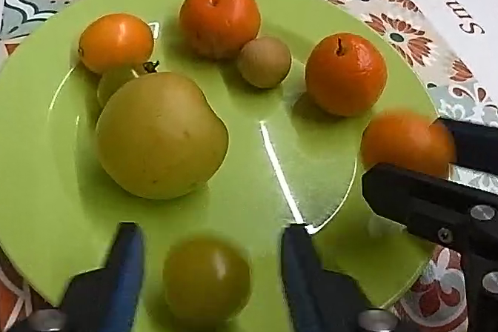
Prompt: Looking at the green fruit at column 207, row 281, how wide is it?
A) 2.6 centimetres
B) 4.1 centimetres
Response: A) 2.6 centimetres

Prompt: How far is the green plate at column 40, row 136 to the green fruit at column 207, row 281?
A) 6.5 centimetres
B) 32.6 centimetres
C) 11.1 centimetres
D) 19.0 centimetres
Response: C) 11.1 centimetres

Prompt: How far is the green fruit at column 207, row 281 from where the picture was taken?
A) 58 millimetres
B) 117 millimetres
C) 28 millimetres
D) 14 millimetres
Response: B) 117 millimetres

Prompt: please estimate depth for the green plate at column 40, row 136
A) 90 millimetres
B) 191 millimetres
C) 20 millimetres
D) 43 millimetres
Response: B) 191 millimetres

